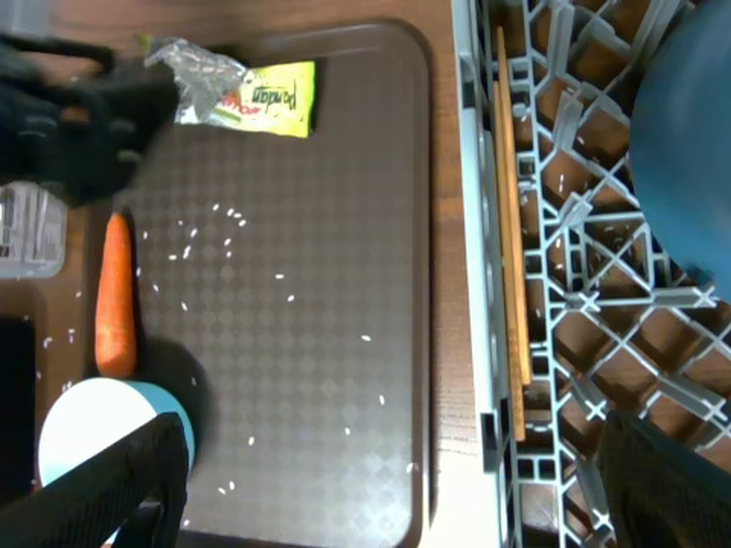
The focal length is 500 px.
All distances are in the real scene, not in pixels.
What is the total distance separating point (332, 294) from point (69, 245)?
0.851ft

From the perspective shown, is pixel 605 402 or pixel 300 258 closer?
pixel 605 402

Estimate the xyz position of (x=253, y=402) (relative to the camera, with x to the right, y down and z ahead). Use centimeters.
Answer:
(-8.7, 10.1, 39.5)

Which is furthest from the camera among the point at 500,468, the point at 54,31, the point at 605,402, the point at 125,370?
the point at 54,31

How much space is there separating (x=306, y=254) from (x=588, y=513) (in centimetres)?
26.6

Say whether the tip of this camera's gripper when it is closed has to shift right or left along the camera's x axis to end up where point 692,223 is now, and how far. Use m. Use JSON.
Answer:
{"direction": "right", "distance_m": 0.154}

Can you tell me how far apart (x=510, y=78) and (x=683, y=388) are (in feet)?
0.75

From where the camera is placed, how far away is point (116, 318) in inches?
16.39

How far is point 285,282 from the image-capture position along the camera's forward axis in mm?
393

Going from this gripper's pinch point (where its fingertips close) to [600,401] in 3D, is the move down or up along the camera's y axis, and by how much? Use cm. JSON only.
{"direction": "down", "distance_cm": 4.6}

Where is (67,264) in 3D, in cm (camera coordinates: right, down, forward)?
(-26.8, -0.9, 46.2)

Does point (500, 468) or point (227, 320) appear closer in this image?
point (500, 468)

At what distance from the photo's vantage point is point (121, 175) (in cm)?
30.7

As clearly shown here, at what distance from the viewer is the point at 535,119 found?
32.7 cm

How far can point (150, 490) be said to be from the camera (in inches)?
3.04

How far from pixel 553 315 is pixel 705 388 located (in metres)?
0.10

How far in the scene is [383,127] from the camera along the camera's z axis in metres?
0.38

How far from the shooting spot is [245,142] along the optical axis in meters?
0.41

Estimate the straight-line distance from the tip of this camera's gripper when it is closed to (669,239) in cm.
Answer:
22.7

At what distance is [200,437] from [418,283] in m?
0.22

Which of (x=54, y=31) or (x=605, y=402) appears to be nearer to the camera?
(x=605, y=402)

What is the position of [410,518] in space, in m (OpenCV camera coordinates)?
(0.032, 0.175, 0.352)

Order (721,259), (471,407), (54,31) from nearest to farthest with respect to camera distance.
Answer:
1. (721,259)
2. (471,407)
3. (54,31)

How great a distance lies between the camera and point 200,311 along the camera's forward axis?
0.41 m

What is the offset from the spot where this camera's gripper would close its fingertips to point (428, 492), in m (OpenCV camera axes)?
(0.039, 0.121, 0.254)

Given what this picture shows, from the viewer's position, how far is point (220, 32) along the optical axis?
1.407ft

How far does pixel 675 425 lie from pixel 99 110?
0.39 metres
